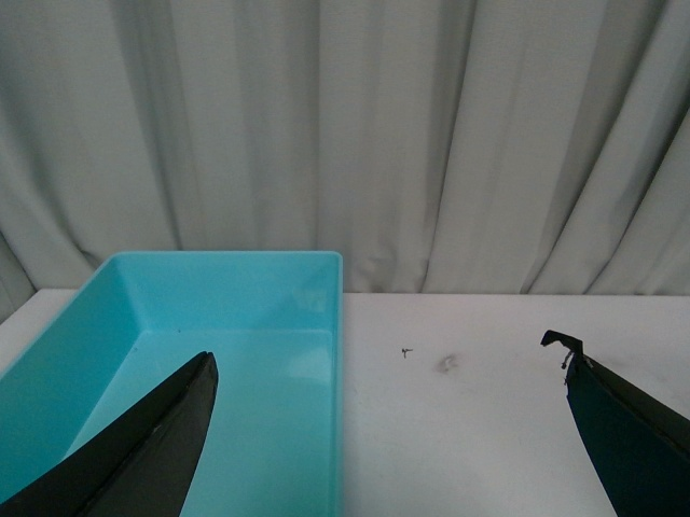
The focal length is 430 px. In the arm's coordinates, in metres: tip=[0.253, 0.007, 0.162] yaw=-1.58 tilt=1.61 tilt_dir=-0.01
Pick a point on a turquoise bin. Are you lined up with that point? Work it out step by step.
Turquoise bin: pixel (337, 355)
Spot straight below the gripper: below the picture
Error right in the picture ≈ -0.011 m
Error up in the picture ≈ 0.182 m
Picture right, in the arm's axes = (cos(yaw), sin(yaw)) = (cos(-1.58), sin(-1.58)) = (-0.009, -1.000)
Picture up, in the arm's axes = (-sin(yaw), cos(yaw)) = (1.000, -0.009)
Move = error right × picture right + error up × picture up = -0.011 × (-0.009, -1.000) + 0.182 × (1.000, -0.009) = (0.182, 0.009) m
New position = tip + move = (0.253, 0.007) + (0.182, 0.009) = (0.435, 0.016) m
Length of the move = √(0.182² + 0.009²) = 0.182 m
Lined up (within 0.02 m)? 0.182 ≥ 0.02, so no
